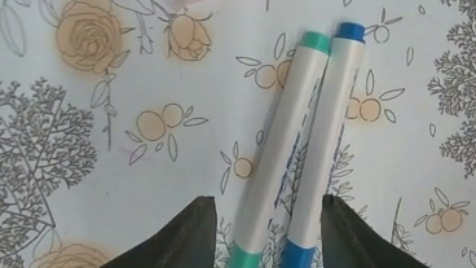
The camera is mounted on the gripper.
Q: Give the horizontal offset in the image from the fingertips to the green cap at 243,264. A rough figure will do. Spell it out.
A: Left: ten millimetres.
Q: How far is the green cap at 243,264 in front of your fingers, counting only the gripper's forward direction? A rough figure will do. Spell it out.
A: Sixteen millimetres.
